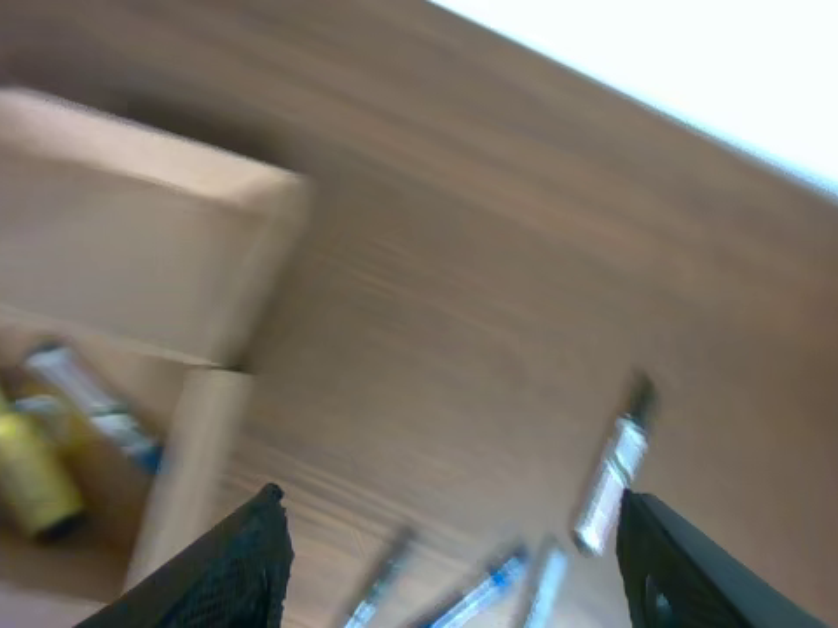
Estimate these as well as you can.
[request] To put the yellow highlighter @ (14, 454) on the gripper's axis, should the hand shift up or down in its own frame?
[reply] down
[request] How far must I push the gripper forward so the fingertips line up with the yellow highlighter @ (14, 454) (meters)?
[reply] 0.212 m
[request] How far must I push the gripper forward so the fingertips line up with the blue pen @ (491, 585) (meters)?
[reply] 0.225 m
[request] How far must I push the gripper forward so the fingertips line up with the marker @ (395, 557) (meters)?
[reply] 0.228 m
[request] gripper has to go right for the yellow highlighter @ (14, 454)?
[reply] no
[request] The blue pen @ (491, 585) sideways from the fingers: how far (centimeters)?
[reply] right by 2.4 cm
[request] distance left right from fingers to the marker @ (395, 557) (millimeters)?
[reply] left by 47 mm
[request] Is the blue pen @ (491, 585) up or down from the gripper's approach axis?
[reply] down
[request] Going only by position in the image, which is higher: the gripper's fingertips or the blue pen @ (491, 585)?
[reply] the gripper's fingertips
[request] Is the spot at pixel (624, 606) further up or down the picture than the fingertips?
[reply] down
